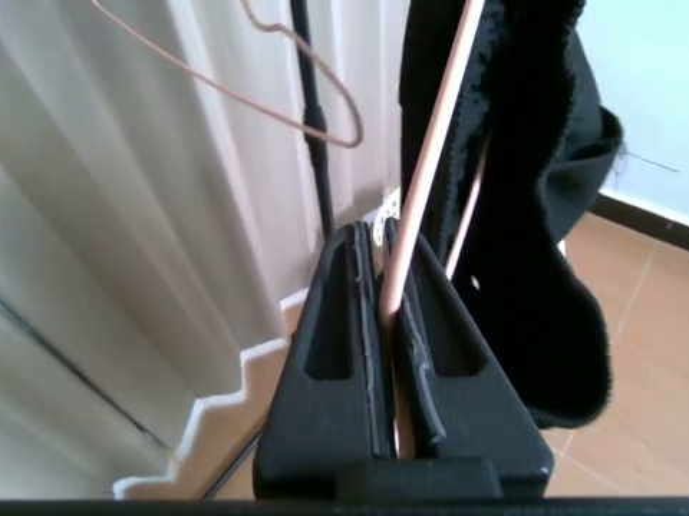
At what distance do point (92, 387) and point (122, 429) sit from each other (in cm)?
15.0

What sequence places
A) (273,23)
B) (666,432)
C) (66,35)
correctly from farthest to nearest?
(666,432) > (273,23) > (66,35)

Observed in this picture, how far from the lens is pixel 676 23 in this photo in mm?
1147

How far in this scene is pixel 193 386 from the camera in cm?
118.0

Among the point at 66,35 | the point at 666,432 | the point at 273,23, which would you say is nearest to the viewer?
the point at 66,35

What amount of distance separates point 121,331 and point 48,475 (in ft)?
0.948

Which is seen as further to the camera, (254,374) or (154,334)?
(254,374)

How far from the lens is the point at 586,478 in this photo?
1077 mm

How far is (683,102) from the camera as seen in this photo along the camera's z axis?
125.8cm

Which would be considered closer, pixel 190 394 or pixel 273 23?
pixel 273 23

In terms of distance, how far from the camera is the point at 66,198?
2.202 ft

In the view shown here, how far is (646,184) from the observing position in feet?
4.844

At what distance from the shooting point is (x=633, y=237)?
5.131 ft

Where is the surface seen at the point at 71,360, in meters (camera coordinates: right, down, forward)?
(-0.471, 0.177, 0.786)

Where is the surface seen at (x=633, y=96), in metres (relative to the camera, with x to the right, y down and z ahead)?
(0.829, -0.464, 1.335)

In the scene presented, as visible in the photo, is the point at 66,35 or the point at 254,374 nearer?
the point at 66,35

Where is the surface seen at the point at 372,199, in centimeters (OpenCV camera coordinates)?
(8.1, -17.4, 139.8)

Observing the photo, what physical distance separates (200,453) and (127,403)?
0.319 m

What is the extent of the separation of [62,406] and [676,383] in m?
1.422

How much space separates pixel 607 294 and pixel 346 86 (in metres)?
1.009

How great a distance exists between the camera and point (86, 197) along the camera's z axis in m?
0.696

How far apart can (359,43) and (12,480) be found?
41.44 inches

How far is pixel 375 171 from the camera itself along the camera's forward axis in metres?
1.329
